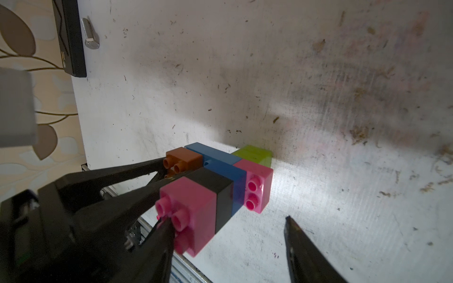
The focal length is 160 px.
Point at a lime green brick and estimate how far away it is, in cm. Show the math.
Pixel: (254, 154)
Edges: (239, 148), (271, 159)
Span in the image = sqrt((271 - 239)^2 + (159 - 148)^2) = 34 px
Real span: about 3.7 cm
Depth = focal length * real span / span in the image = 160 * 3.7 / 34 = 17.4 cm
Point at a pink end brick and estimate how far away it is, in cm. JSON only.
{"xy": [193, 215], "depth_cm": 8.9}
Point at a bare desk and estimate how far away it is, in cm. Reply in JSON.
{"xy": [318, 73], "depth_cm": 13.9}
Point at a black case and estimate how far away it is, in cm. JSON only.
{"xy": [70, 37], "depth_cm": 38.0}
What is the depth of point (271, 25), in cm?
15.2
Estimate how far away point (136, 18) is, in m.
0.253
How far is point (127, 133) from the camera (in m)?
0.337
